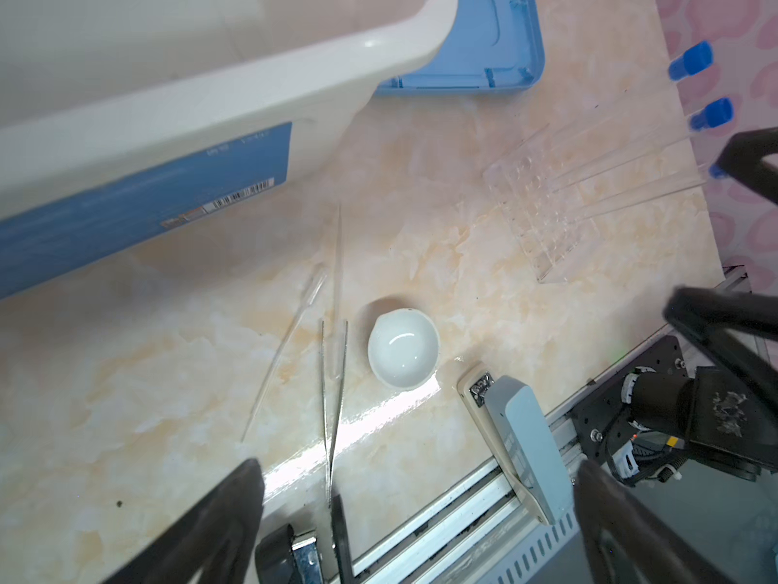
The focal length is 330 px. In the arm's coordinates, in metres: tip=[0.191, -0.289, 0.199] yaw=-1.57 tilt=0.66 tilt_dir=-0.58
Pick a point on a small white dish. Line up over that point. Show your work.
Small white dish: at (403, 339)
Where the gripper would land: (320, 373)
Gap right in the picture: about 0.070 m
Gap up in the picture: about 0.025 m
Picture right, in the arm's axes = (cos(yaw), sin(yaw)) = (cos(-1.57), sin(-1.57)) = (0.001, -1.000)
Picture up, in the arm's axes = (-sin(yaw), cos(yaw)) = (1.000, 0.001)
Move = gap right * picture right + gap up * picture up = 0.070 * (0.001, -1.000) + 0.025 * (1.000, 0.001) = (0.025, -0.070) m
Target = tip + move = (0.191, -0.289) + (0.025, -0.070) = (0.216, -0.359) m
Distance to move = sqrt(0.025^2 + (-0.070)^2) = 0.074 m
Lined up before the move (within 0.02 m)? 0.074 >= 0.02, so no
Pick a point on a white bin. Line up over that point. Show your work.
White bin: at (140, 112)
Where the gripper would land: (320, 373)
Gap right in the picture: about -0.073 m
Gap up in the picture: about 0.097 m
Picture right, in the arm's axes = (cos(yaw), sin(yaw)) = (cos(-1.57), sin(-1.57)) = (0.001, -1.000)
Picture up, in the arm's axes = (-sin(yaw), cos(yaw)) = (1.000, 0.001)
Move = gap right * picture right + gap up * picture up = -0.073 * (0.001, -1.000) + 0.097 * (1.000, 0.001) = (0.097, 0.073) m
Target = tip + move = (0.191, -0.289) + (0.097, 0.073) = (0.288, -0.216) m
Distance to move = sqrt(0.097^2 + 0.073^2) = 0.121 m
Lined up before the move (within 0.02 m)? 0.121 >= 0.02, so no
